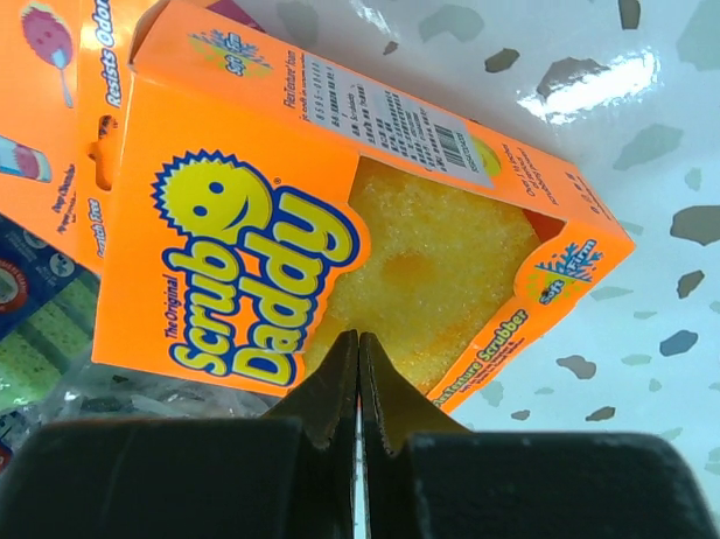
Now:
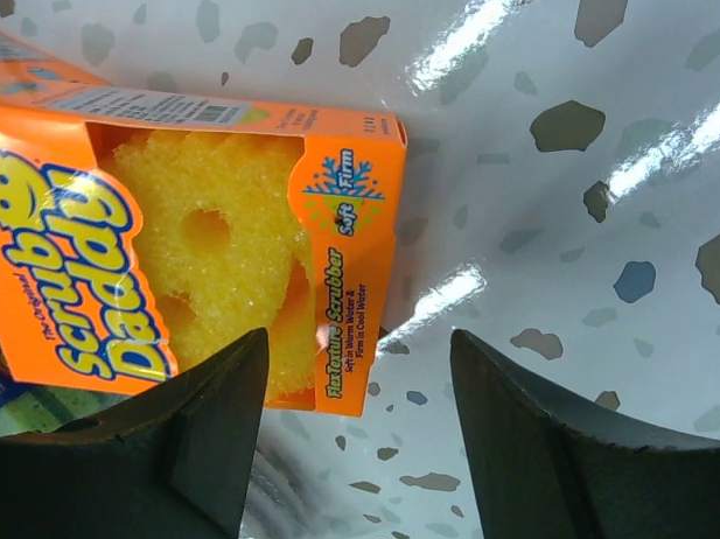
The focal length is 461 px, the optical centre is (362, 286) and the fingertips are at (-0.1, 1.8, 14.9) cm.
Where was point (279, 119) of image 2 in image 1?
[513, 171]
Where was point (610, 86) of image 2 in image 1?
out of view
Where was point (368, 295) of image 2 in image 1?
[520, 345]
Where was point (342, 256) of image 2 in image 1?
[527, 317]
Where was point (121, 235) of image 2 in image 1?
[331, 268]
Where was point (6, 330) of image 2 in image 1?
[113, 321]
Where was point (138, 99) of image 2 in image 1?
[366, 101]
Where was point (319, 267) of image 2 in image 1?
[497, 320]
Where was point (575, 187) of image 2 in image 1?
[678, 269]
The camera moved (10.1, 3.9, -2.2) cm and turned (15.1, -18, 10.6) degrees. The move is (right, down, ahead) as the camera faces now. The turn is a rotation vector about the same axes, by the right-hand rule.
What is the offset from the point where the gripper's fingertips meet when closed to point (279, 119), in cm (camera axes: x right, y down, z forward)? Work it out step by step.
In image 1: (513, 171)
Lens distortion: small
Without the rotation = (513, 171) rotated by (-15.1, 18, -10.6) degrees = (670, 244)
Shift in x = 670 − 279 = 391 px
Pixels from centre = 670 − 362 = 308 px
Depth = (focal length × move right − pixels from centre × move ahead) ÷ shift = (461 × 10.1 − 308 × (-2.2)) ÷ 391 = (4656.1 − (-677.6)) ÷ 391 = 5333.7 ÷ 391 = 13.6 cm
Right of the camera = (x − centre x) × depth ÷ focal length = (279 − 362) × 13.6 ÷ 461 = -2.4 cm
Down from the camera = (y − centre y) × depth ÷ focal length = (119 − 286) × 13.6 ÷ 461 = -4.9 cm
Offset = (right, down, depth) − fingertips = (-2.4, -4.9, 13.6) − (-0.1, 1.8, 14.9) = (-2.3, -6.7, -1.3) cm
Would closing now pinch that exact spot? no
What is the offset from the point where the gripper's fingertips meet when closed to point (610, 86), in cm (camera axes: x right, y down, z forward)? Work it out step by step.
In image 1: out of view, so can't triangulate
Depth by eye ≈ 13.6 cm
Right of the camera = (x − centre x) × depth ÷ focal length = (610 − 362) × 13.6 ÷ 461 = 7.3 cm
Down from the camera = (y − centre y) × depth ÷ focal length = (86 − 286) × 13.6 ÷ 461 = -5.9 cm
Offset = (right, down, depth) − fingertips = (7.3, -5.9, 13.6) − (-0.1, 1.8, 14.9) = (7.4, -7.7, -1.3) cm
Would closing now pinch that exact spot? no
